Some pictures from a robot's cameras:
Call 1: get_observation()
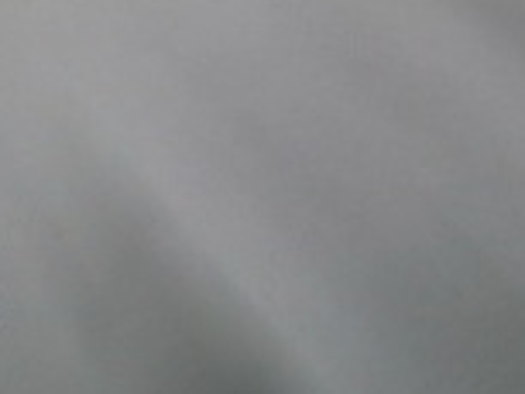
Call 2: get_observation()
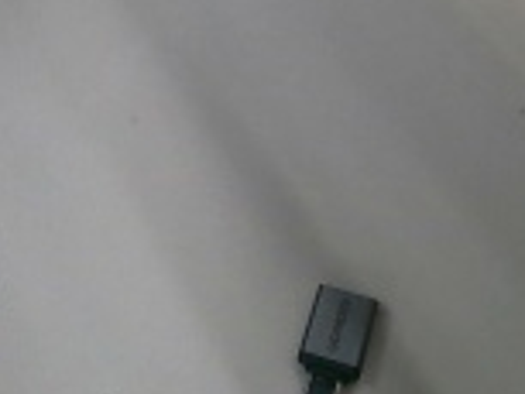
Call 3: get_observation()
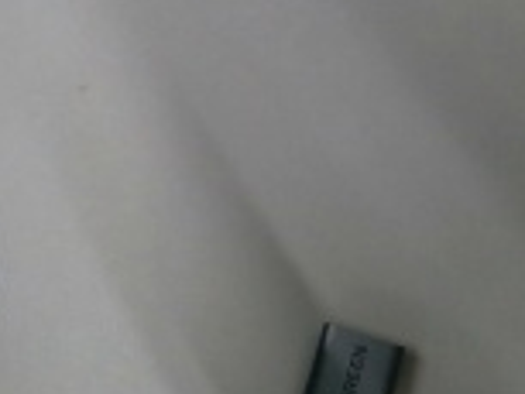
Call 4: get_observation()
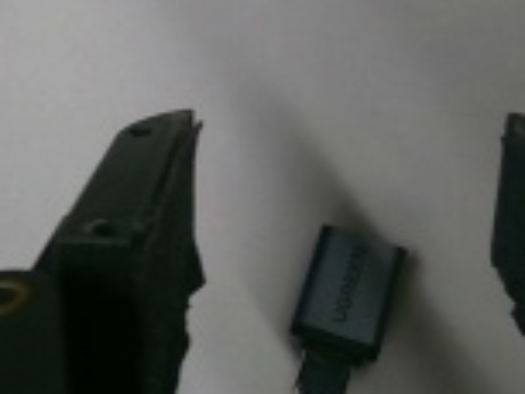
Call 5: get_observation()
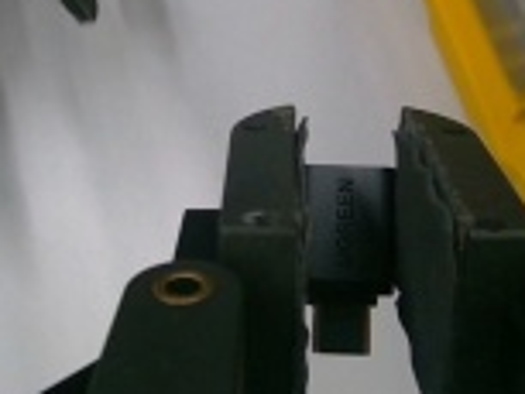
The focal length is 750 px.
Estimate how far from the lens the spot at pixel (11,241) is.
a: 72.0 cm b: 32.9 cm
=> b: 32.9 cm
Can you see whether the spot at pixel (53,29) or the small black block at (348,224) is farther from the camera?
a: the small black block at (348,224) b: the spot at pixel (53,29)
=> b: the spot at pixel (53,29)
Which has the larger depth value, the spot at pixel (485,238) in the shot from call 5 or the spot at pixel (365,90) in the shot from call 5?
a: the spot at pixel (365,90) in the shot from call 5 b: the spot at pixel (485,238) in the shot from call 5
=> a: the spot at pixel (365,90) in the shot from call 5
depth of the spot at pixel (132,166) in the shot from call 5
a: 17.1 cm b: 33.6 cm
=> b: 33.6 cm
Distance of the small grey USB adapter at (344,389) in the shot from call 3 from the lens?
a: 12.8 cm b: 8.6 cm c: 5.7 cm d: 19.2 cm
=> a: 12.8 cm
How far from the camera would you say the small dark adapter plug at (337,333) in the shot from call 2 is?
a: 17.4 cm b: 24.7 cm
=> a: 17.4 cm
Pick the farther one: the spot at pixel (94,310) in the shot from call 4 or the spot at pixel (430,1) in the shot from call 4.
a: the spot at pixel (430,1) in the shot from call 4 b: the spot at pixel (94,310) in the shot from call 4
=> a: the spot at pixel (430,1) in the shot from call 4
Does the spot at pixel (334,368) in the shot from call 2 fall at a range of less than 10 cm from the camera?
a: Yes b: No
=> b: No
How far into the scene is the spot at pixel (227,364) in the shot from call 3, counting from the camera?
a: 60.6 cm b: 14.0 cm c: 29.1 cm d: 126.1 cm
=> b: 14.0 cm
